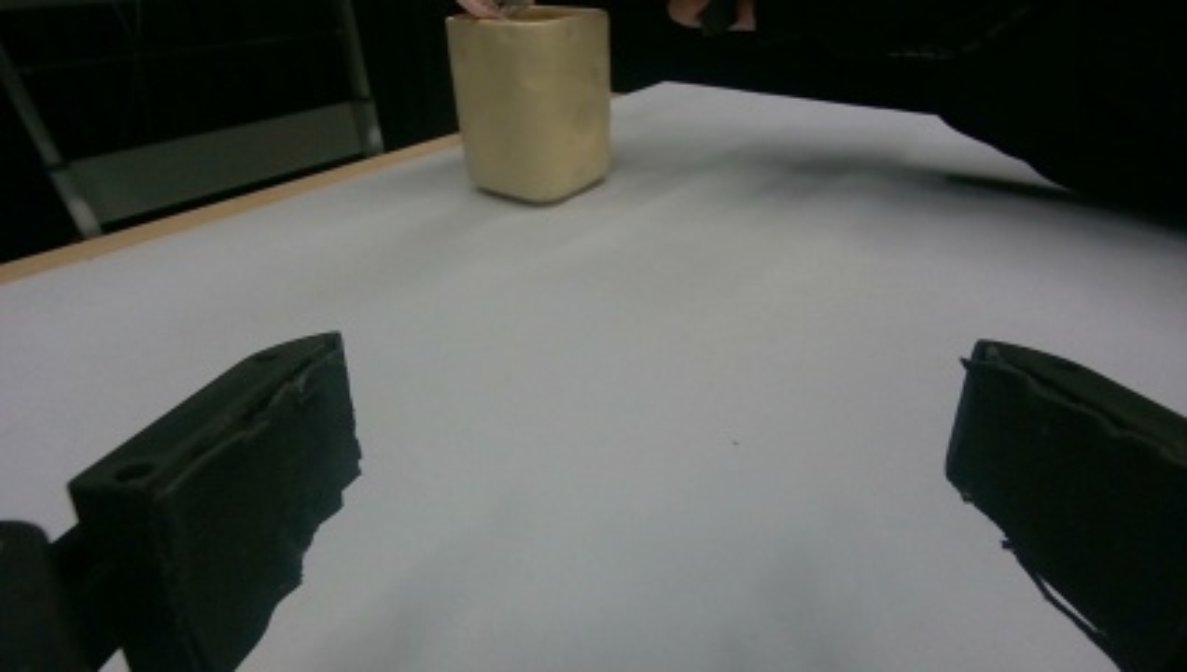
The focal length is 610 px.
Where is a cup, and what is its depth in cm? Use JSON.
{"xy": [530, 63], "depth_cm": 35.5}
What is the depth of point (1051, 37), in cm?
33.5
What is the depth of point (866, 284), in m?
0.31
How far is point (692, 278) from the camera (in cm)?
31.7
